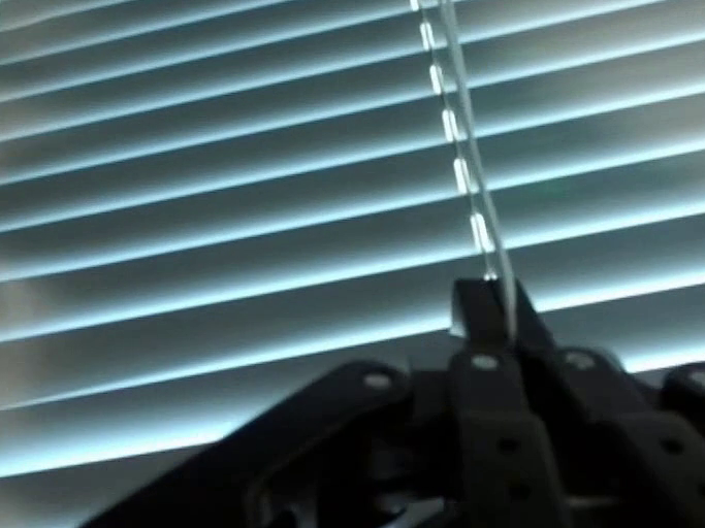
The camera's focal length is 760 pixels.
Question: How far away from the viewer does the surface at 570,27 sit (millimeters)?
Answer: Maybe 287 mm.

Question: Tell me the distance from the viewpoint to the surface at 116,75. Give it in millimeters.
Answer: It's 329 mm away.

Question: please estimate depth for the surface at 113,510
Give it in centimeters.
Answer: 9 cm from the camera.

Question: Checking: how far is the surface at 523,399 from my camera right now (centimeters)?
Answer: 11 cm or so.

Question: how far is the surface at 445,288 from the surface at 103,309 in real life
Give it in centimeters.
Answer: ~12 cm

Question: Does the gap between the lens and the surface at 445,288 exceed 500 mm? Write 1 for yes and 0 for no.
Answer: 0

